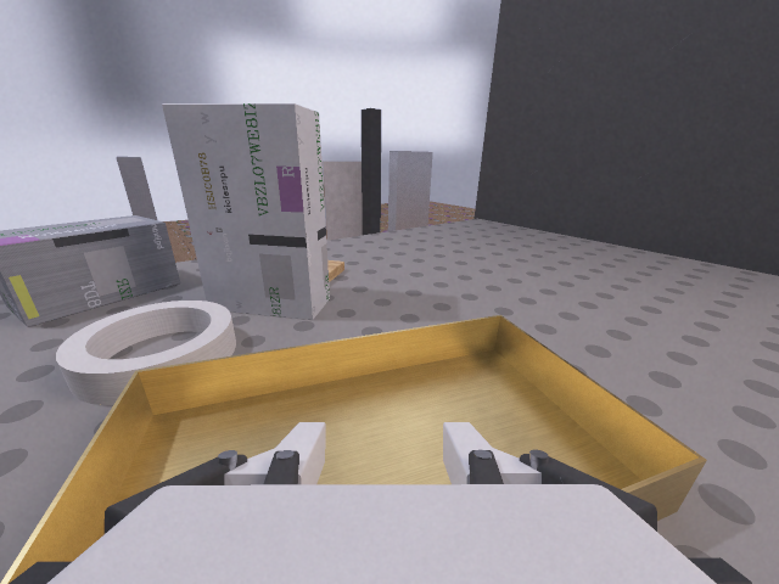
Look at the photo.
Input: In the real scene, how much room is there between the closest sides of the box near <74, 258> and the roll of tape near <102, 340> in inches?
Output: 3.6 inches
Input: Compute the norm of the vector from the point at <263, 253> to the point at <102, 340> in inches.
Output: 5.2 inches
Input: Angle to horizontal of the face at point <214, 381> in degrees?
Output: 90°
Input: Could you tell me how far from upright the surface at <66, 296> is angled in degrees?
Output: 0°
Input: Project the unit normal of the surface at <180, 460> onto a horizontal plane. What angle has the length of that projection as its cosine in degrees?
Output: 90°
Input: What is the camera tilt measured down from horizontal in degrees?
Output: 23°
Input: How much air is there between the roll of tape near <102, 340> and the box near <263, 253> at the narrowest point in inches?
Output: 1.0 inches
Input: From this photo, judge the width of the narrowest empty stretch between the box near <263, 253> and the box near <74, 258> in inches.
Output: 3.1 inches
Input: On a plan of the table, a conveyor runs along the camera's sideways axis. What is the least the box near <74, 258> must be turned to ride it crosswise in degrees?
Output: 32°
